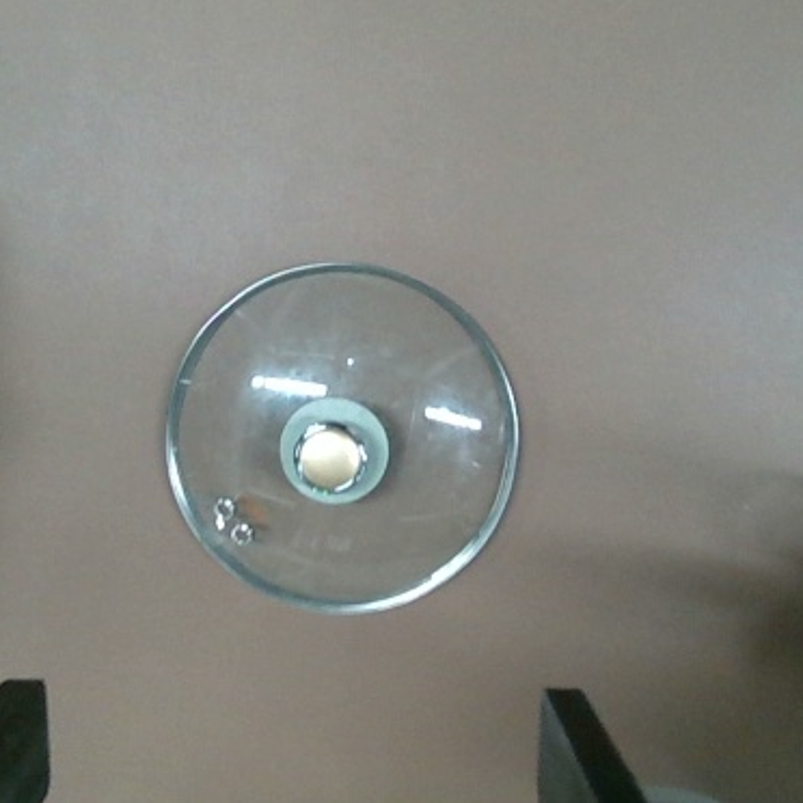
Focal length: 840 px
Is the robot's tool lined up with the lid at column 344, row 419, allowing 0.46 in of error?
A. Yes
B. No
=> B
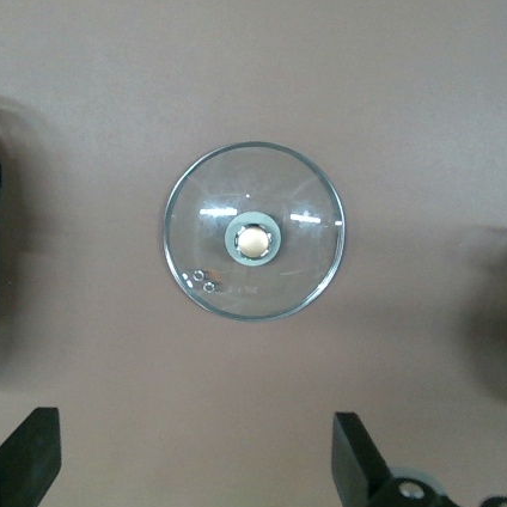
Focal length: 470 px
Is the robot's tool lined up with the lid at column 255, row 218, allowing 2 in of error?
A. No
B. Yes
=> A
